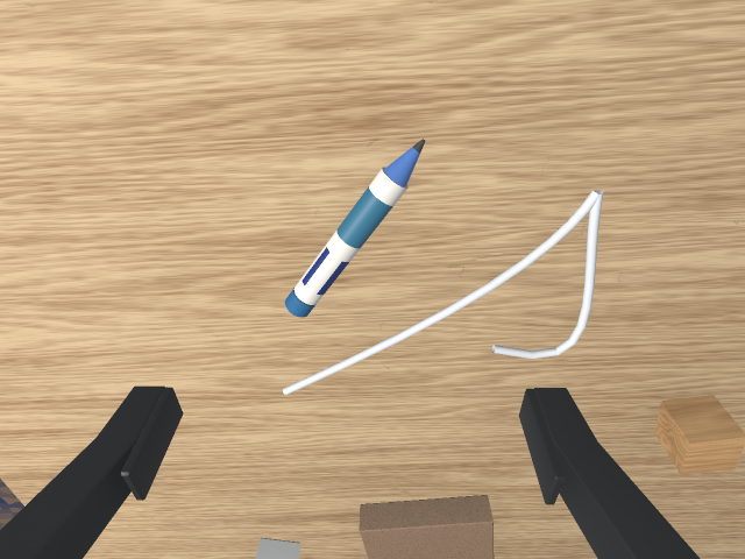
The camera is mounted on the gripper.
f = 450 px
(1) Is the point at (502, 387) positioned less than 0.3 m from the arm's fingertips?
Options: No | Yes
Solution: Yes
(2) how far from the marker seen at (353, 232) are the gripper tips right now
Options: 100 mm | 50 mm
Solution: 100 mm
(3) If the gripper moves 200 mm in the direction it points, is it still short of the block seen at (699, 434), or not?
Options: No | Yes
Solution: No
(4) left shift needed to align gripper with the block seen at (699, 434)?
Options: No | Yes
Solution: No
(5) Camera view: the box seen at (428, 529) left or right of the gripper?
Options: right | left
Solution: right
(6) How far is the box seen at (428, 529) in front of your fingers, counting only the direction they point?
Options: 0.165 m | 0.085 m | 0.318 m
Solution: 0.085 m
